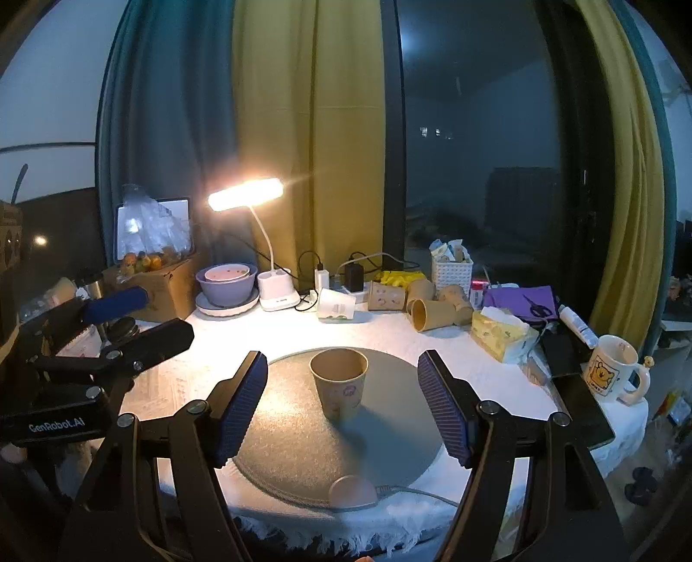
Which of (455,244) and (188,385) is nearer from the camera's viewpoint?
(188,385)

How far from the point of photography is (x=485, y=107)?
2.132ft

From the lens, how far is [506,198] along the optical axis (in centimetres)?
78.2

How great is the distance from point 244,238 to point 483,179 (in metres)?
0.761

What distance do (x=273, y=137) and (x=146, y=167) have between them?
1.372ft

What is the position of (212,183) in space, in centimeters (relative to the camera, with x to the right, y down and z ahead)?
(-35.4, -27.0, 63.1)

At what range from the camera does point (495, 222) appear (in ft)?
2.645

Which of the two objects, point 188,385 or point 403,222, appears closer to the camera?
point 188,385

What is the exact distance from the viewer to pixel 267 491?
0.221 metres

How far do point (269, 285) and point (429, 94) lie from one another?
0.725 m

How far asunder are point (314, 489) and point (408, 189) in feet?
2.374

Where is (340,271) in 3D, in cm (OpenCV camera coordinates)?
(-0.5, -3.0, 71.1)

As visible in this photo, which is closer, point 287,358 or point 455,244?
point 287,358

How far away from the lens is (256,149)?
550 mm

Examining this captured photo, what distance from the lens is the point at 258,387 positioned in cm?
10.0

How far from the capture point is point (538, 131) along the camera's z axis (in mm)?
703

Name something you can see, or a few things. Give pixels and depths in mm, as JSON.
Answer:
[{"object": "lit desk lamp", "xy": [247, 195], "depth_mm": 489}, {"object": "white cup", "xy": [335, 305], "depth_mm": 584}, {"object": "mat", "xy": [294, 450], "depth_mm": 278}, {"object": "small pink dome", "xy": [353, 491], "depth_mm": 216}, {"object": "purple bowl", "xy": [225, 283], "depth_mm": 583}, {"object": "tissue pack", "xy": [502, 333], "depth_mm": 413}]

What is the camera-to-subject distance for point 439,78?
0.598m
